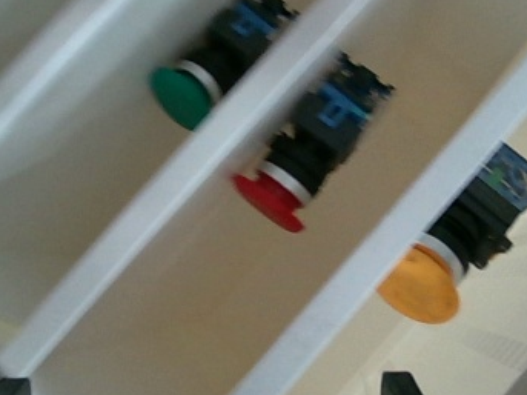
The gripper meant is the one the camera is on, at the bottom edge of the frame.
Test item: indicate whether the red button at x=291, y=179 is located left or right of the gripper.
To reach the red button at x=291, y=179, the hand has to go right.
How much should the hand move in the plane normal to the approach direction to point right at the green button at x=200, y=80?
The alignment correction needed for the green button at x=200, y=80 in the gripper's frame is 1.3 cm to the left and 9.1 cm up.
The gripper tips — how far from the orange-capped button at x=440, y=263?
The orange-capped button at x=440, y=263 is located 10.1 cm from the end effector's fingertips.
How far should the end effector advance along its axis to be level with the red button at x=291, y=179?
In the gripper's forward direction, the gap from the tips to the red button at x=291, y=179 measures 10.3 cm.
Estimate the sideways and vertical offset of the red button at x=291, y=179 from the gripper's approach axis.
The in-plane displacement from the gripper axis to the red button at x=291, y=179 amounts to 2.9 cm to the right and 4.6 cm up.
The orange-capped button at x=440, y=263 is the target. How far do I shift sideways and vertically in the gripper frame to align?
In gripper coordinates, pointing the fingers straight at the orange-capped button at x=440, y=263 calls for a shift of 8.1 cm to the right and 2.1 cm up.
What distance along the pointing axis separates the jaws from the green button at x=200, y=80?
Counting only the direction the gripper points, the green button at x=200, y=80 is ahead of the jaw tips by 13.3 cm.
